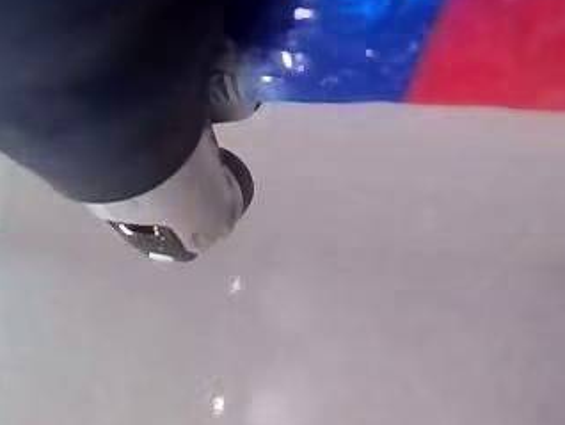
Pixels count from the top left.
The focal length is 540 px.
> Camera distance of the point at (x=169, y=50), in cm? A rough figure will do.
6 centimeters
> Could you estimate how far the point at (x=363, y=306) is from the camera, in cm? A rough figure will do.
146 centimeters
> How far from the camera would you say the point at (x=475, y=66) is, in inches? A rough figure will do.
3 inches
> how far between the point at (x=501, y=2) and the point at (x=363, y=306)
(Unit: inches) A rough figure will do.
56 inches
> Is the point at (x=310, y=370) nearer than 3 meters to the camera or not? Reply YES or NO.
YES
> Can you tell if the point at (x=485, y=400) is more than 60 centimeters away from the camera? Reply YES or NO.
YES
